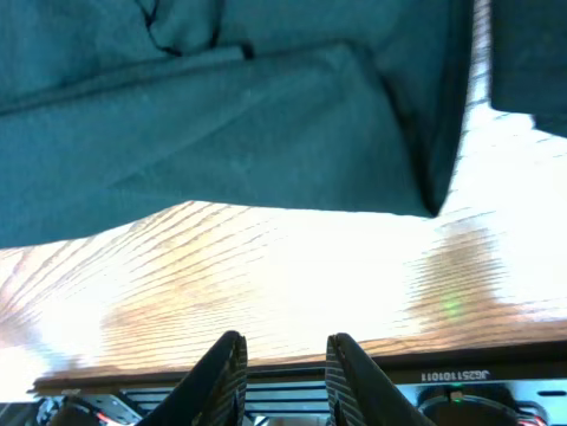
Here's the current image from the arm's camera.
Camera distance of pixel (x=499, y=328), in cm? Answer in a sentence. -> I'd estimate 25.6 cm.
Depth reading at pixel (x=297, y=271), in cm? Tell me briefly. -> Looks like 27.9 cm.
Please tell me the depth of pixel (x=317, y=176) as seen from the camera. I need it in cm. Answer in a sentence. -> Pixel (x=317, y=176) sits about 19.7 cm away.
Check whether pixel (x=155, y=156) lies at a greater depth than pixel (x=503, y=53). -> Yes.
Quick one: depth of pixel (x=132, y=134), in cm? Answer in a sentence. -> It's roughly 20.7 cm from the lens.
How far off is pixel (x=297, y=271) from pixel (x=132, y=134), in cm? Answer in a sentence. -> I'd say 14.4 cm.
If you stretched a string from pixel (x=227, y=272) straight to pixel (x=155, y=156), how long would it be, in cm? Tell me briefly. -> approx 12.2 cm
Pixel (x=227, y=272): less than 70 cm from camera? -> Yes.
